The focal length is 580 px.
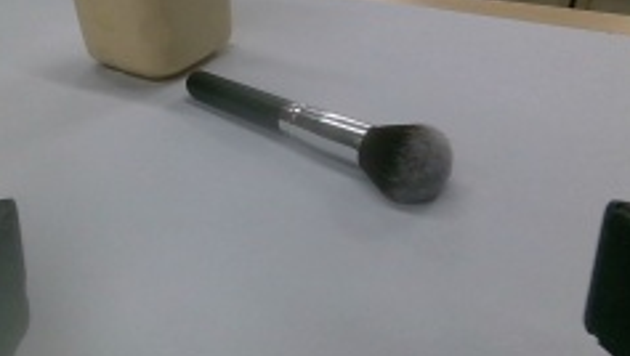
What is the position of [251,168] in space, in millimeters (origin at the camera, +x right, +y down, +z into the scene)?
(-31, -4, 277)

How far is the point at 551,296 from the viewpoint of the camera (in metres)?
0.210

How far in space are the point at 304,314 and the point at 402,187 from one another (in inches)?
2.93

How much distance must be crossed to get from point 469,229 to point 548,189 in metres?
0.046

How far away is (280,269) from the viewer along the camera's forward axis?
0.221 m

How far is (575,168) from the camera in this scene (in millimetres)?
273

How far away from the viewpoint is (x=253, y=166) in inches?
10.96

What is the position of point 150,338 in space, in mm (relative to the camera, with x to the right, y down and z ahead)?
(-57, 56, 194)

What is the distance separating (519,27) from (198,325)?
318 mm

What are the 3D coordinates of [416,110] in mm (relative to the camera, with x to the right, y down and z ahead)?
(53, -37, 321)

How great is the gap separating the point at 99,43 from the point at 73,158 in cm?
10.6

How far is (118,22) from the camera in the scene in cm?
33.8

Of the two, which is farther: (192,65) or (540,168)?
(192,65)

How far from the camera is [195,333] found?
0.641ft

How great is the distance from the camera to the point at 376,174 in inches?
10.00

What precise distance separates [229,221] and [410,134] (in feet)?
0.278

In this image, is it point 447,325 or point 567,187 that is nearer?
point 447,325

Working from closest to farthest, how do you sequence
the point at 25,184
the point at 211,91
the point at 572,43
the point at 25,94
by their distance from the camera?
1. the point at 25,184
2. the point at 211,91
3. the point at 25,94
4. the point at 572,43

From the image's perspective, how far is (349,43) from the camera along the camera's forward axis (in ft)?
1.306

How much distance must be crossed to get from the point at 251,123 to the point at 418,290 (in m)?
0.142

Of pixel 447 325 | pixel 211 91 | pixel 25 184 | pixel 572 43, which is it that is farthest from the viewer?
pixel 572 43

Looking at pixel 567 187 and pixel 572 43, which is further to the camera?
pixel 572 43

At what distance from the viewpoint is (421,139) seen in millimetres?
247
